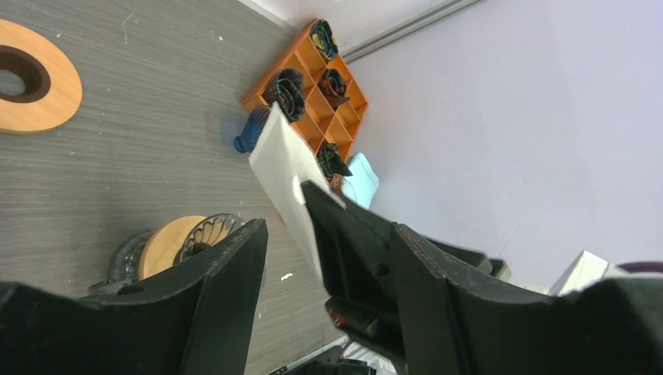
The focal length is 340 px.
direct distance the filter at pixel (285, 168)–the dripper at pixel (209, 231) (millimeters)	195
closer: the filter at pixel (285, 168) or the dripper at pixel (209, 231)	filter
the surface at (68, 219) camera range (millimeters)	379
camera-to-surface at (112, 206) distance (millimeters)	420
which farther the surface at (391, 339) or the surface at (410, 299)	surface at (391, 339)
the surface at (51, 249) depth from viewpoint (millimeters)	363
the surface at (364, 254) observed depth (millimeters)	190
